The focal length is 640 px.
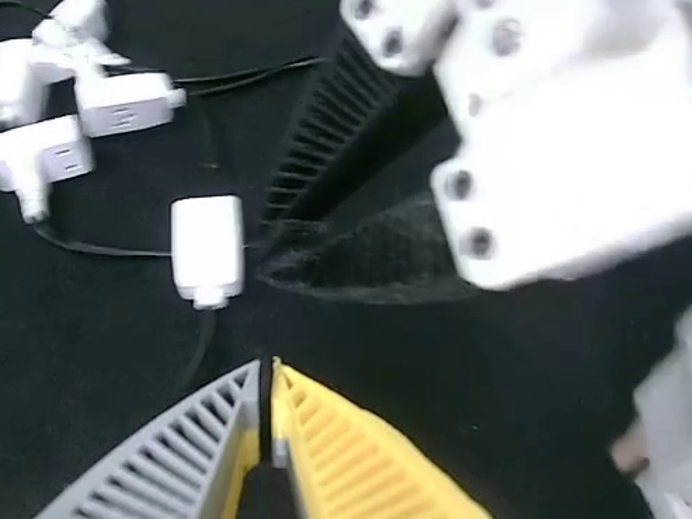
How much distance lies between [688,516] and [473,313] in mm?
120

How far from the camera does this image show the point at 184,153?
1.237 ft

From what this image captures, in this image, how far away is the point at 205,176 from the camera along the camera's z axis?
14.43 inches

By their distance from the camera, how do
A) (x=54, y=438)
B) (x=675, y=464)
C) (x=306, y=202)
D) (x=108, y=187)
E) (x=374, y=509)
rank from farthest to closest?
1. (x=108, y=187)
2. (x=54, y=438)
3. (x=675, y=464)
4. (x=306, y=202)
5. (x=374, y=509)

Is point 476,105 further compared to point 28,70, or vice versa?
point 28,70

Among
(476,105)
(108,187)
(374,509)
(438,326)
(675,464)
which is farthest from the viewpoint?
(108,187)

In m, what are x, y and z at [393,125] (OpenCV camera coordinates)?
(0.011, -0.030, 0.145)

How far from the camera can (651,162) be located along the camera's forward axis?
92 millimetres

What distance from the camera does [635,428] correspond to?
273 mm

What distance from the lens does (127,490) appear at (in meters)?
0.088

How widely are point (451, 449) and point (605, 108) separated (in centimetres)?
20.9

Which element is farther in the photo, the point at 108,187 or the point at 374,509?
the point at 108,187

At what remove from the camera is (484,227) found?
0.112 meters

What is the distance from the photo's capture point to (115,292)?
318 millimetres

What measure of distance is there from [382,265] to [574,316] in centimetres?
20.6

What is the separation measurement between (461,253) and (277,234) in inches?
2.50

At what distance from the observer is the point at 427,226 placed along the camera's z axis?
13.1 cm

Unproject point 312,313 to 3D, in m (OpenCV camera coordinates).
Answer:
(-0.017, 0.027, 0.315)

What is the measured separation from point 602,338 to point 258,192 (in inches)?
7.57

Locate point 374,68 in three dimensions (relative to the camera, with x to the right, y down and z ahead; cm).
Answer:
(0.6, -4.2, 14.1)

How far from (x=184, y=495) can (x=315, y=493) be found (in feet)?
0.065

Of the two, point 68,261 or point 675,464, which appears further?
point 68,261

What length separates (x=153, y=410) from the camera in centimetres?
28.2
